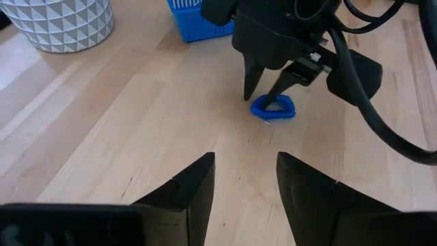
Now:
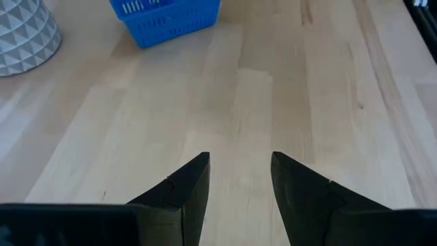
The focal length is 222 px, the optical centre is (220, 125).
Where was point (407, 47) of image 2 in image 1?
out of view
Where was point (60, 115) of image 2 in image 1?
[102, 96]
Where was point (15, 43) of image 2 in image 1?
[75, 24]
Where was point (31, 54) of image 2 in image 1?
[86, 36]
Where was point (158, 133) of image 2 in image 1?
[190, 130]
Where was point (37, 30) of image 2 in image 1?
[96, 15]
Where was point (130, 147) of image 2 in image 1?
[162, 139]
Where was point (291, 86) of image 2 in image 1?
[329, 107]
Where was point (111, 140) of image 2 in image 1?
[145, 129]
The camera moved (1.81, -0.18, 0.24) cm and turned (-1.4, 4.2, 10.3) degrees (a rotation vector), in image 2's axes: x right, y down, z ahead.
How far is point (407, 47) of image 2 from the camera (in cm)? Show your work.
Match in image 1: out of view, so can't triangulate
Depth ≈ 33.2 cm
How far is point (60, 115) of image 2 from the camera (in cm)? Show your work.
Match in image 1: (102, 96)
Lens distortion: small
Corrected for the turn = (102, 96) rotated by (1.4, -4.2, -10.3) degrees = (76, 113)
Shift in x = 76 - 60 = 16 px
Pixels from centre = 76 - 220 = -144 px
Depth = (focal length × move right - pixels from centre × move ahead) / shift = (222 × 1.81 - (-144) × 0.24) / 16 = (401.82 - (-34.56)) / 16 = 436.38 / 16 = 27.3 cm
